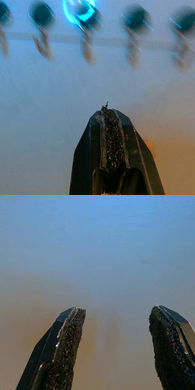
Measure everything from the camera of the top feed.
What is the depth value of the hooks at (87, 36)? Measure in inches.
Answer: 6.4 in
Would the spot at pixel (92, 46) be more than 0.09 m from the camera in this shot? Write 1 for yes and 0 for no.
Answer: 1
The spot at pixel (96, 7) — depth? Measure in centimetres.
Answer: 15.7 cm
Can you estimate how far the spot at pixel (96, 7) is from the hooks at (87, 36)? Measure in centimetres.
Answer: 2.8 cm
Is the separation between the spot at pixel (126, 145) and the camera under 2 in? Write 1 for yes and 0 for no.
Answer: 0
